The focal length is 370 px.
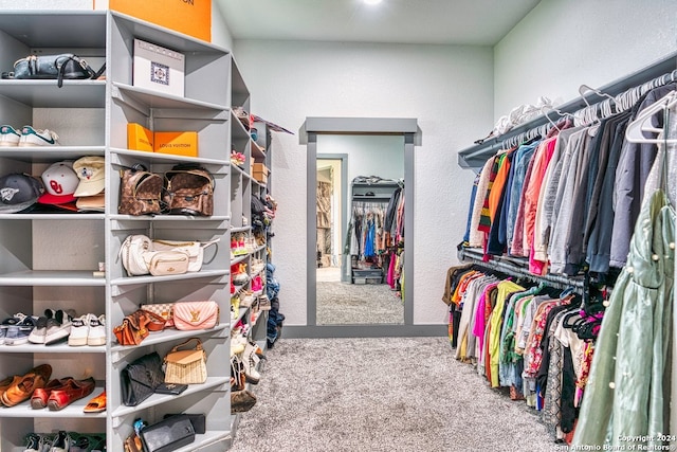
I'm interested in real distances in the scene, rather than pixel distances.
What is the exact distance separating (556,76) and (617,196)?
5.45 ft

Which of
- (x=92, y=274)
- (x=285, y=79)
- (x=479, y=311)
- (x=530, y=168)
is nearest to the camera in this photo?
(x=92, y=274)

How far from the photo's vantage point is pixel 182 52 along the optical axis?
1887 mm

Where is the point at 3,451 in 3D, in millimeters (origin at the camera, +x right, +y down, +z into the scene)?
(-1527, 1027, 1665)

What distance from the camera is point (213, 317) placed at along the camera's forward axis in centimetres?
180

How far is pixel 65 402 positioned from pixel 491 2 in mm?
3747

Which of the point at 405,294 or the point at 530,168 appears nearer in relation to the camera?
the point at 530,168

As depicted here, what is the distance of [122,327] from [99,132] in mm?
957

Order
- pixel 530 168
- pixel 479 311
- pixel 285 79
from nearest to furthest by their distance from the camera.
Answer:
pixel 530 168, pixel 479 311, pixel 285 79

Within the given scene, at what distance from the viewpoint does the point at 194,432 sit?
180 cm

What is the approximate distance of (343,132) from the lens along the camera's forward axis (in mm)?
3590

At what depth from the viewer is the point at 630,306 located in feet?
3.06

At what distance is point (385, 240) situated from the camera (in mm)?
3752

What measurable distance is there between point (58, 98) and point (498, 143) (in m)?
2.96

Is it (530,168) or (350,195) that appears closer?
(530,168)

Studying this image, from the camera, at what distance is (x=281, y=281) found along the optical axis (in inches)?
142

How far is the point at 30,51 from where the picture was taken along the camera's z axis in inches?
70.1

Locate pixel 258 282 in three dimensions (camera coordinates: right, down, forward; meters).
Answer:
(-0.64, 0.45, 2.92)

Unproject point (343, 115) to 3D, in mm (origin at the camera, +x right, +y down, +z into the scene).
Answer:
(47, -1086, 3604)

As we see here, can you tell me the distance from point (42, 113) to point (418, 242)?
3.03 meters

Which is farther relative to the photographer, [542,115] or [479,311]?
[479,311]

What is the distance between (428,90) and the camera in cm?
366

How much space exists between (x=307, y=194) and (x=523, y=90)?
2145 mm
